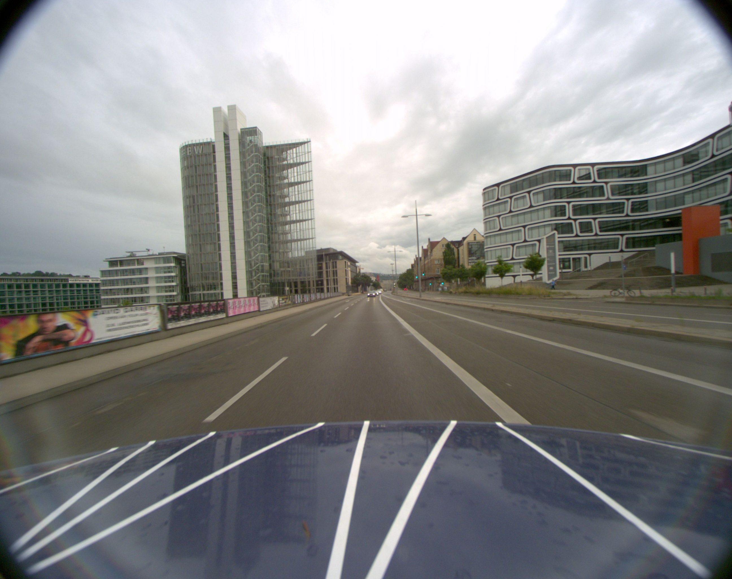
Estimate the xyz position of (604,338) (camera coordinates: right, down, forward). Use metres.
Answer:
(6.71, 1.31, 7.27)

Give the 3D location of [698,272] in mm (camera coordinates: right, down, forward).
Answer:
(40423, -2422, 31358)

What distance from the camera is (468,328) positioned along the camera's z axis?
10010 mm

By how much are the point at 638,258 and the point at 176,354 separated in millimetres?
65774

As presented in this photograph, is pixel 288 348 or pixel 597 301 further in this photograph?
pixel 597 301

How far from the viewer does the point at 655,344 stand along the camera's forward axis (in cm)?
654

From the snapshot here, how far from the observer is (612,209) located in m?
54.2

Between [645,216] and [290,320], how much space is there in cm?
7192

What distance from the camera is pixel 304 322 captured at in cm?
1408

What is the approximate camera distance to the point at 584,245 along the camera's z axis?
53079 mm

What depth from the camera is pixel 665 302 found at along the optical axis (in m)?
17.0

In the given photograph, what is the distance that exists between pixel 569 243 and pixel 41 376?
7406 centimetres

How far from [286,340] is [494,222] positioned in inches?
2518

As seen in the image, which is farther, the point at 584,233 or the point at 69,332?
the point at 584,233

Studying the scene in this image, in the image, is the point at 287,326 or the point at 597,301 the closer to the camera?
the point at 287,326

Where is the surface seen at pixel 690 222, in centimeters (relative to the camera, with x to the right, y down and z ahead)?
(3946, -854, 3137)

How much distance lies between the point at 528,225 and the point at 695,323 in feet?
174

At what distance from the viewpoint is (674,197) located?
160 feet

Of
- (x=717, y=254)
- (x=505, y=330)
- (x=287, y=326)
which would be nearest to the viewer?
(x=505, y=330)

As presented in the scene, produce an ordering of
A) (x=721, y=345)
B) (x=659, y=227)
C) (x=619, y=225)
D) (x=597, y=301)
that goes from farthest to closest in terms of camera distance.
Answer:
(x=619, y=225) > (x=659, y=227) > (x=597, y=301) > (x=721, y=345)

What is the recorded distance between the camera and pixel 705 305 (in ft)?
47.6

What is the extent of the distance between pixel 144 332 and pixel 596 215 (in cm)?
7067

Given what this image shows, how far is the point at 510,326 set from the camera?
33.1ft
